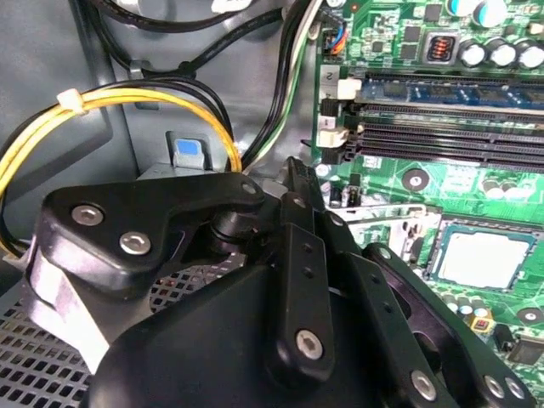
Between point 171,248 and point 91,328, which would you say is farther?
point 171,248

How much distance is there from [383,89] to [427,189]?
62 millimetres

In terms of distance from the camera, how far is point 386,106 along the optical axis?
0.13 meters

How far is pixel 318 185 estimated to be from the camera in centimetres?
14.8

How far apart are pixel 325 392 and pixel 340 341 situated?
1.5 cm

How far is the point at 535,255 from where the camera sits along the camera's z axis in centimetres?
16.1

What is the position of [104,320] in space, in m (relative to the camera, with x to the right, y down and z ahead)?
(-0.032, 0.023, 0.063)

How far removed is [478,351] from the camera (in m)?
0.09

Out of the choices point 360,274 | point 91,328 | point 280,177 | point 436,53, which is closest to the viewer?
point 91,328

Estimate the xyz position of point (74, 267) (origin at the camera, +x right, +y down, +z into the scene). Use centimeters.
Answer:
(-3.9, 1.3, 6.6)

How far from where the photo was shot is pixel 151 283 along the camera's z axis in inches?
2.85

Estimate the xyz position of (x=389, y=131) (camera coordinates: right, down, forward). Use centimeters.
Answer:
(5.0, -3.0, 14.2)

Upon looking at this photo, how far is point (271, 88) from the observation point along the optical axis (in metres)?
0.16

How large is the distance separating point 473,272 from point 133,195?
0.536 feet

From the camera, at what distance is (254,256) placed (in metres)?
0.11

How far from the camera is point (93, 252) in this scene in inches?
2.53

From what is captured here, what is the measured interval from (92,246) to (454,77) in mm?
130

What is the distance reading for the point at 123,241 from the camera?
6.9 centimetres

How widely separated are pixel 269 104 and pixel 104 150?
93 mm

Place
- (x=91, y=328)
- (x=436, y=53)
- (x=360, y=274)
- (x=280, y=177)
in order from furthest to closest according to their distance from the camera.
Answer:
(x=280, y=177) > (x=436, y=53) > (x=360, y=274) > (x=91, y=328)

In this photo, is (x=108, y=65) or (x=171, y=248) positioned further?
(x=108, y=65)

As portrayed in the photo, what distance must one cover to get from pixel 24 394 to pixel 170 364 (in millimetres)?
67
